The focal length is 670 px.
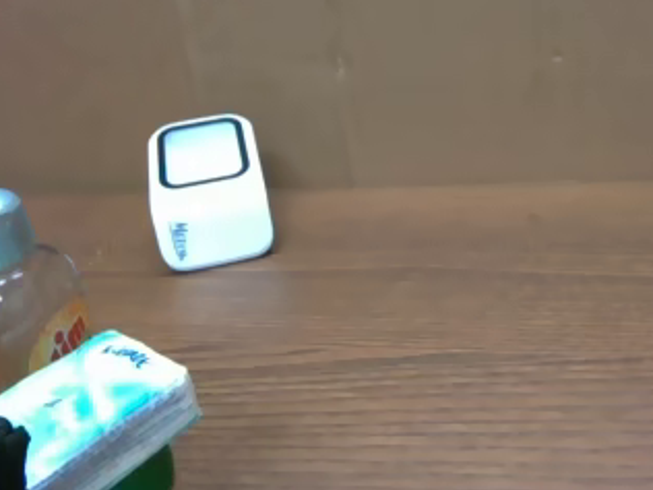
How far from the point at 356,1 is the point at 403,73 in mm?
75

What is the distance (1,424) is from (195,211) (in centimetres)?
43.7

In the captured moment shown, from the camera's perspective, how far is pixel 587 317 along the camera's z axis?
416 millimetres

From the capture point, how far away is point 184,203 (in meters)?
0.525

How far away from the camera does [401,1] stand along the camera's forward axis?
561 mm

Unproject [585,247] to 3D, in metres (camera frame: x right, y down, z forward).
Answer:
(0.197, 0.001, 0.492)

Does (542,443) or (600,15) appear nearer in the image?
(542,443)

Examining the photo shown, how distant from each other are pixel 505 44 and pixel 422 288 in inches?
9.11

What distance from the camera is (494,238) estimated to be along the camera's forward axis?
20.57 inches

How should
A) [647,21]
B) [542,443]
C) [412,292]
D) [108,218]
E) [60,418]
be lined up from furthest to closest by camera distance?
[108,218] > [647,21] > [412,292] > [542,443] > [60,418]

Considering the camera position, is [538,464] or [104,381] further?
[538,464]

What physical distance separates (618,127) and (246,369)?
376 millimetres

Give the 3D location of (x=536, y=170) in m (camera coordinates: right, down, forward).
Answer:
(0.193, -0.068, 0.599)

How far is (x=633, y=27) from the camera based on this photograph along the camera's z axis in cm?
51.6

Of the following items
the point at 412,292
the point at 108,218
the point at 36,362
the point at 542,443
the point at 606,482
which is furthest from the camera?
the point at 108,218

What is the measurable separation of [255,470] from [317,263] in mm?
209

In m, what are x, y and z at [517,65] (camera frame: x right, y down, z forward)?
(0.165, -0.155, 0.558)

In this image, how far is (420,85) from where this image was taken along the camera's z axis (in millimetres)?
592

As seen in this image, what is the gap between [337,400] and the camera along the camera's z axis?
1.267 feet

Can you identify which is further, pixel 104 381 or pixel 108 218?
pixel 108 218

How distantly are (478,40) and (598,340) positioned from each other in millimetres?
286

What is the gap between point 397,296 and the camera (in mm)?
471

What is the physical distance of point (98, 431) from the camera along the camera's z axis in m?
0.228
